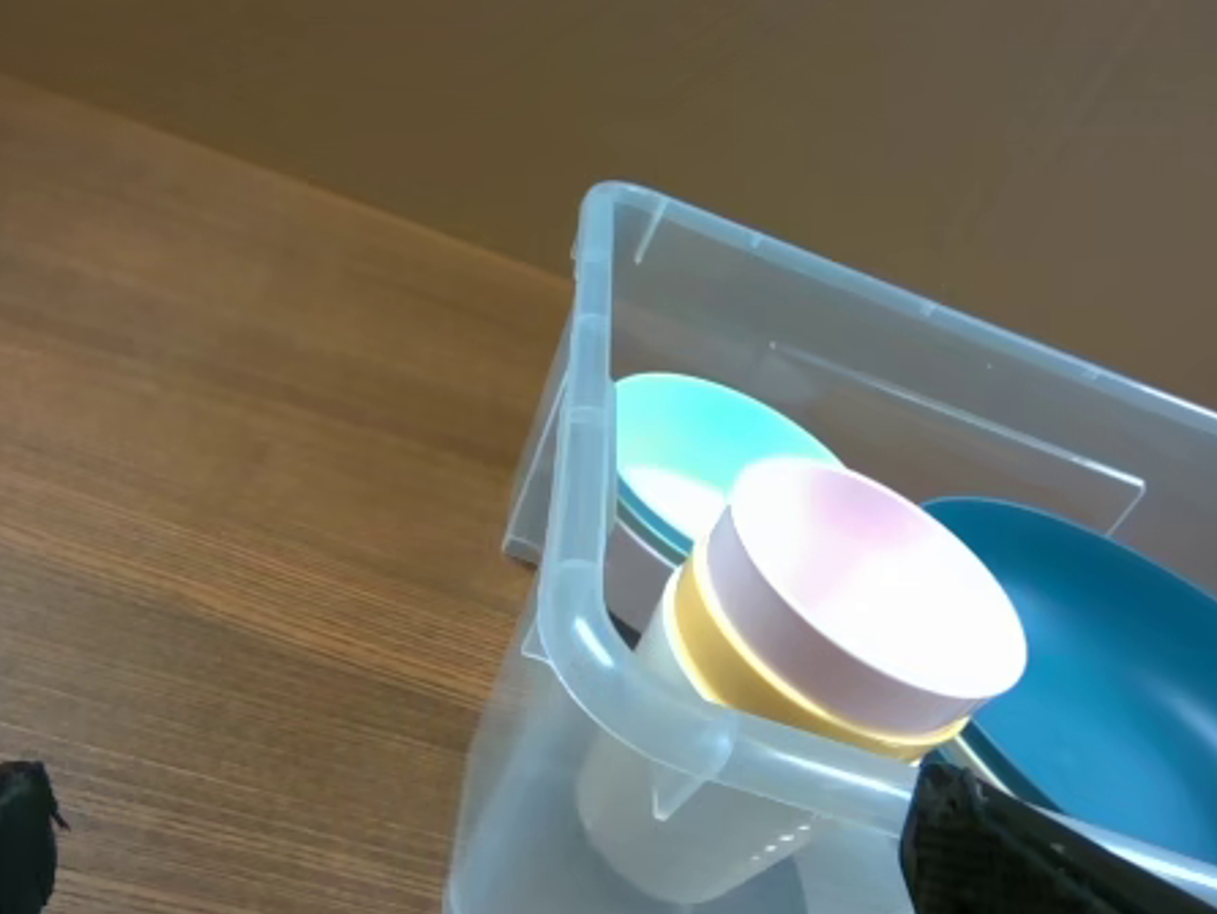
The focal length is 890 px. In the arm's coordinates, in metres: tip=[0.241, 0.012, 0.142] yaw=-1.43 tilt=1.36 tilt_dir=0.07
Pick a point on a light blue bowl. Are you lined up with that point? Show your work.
Light blue bowl: at (697, 432)
Going straight down, the gripper lands: below the picture
Offset right in the picture ≈ 0.127 m
Offset up in the picture ≈ 0.258 m
Picture right, in the arm's axes = (cos(yaw), sin(yaw)) = (cos(-1.43), sin(-1.43)) = (0.140, -0.990)
Picture up, in the arm's axes = (-sin(yaw), cos(yaw)) = (0.990, 0.140)
Move = offset right × picture right + offset up × picture up = 0.127 × (0.140, -0.990) + 0.258 × (0.990, 0.140) = (0.273, -0.090) m
Goal = tip + move = (0.241, 0.012) + (0.273, -0.090) = (0.514, -0.078) m
Length of the move = √(0.273² + (-0.090)²) = 0.287 m
Lined up (within 0.02 m)? 0.287 ≥ 0.02, so no
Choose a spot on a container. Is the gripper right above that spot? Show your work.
Container: at (953, 407)
Going straight down, the gripper lands: below the picture
Offset right in the picture ≈ 0.235 m
Offset up in the picture ≈ 0.271 m
Picture right, in the arm's axes = (cos(yaw), sin(yaw)) = (cos(-1.43), sin(-1.43)) = (0.140, -0.990)
Picture up, in the arm's axes = (-sin(yaw), cos(yaw)) = (0.990, 0.140)
Move = offset right × picture right + offset up × picture up = 0.235 × (0.140, -0.990) + 0.271 × (0.990, 0.140) = (0.301, -0.195) m
Goal = tip + move = (0.241, 0.012) + (0.301, -0.195) = (0.542, -0.183) m
Length of the move = √(0.301² + (-0.195)²) = 0.359 m
Lined up (within 0.02 m)? 0.359 ≥ 0.02, so no
